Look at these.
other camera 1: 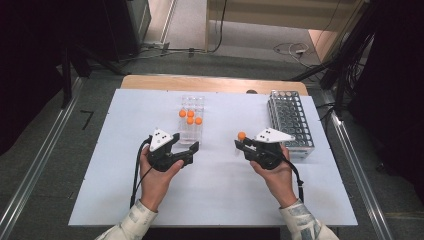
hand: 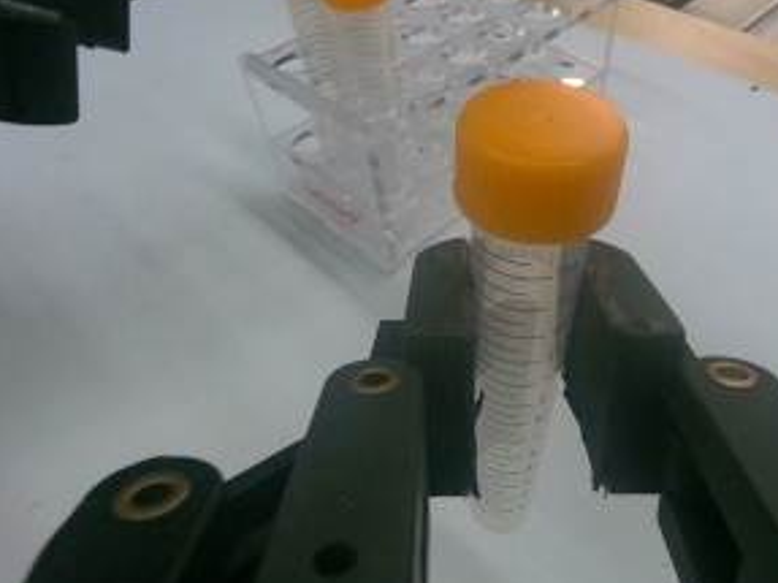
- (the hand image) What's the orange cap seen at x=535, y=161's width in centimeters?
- 1.9 cm.
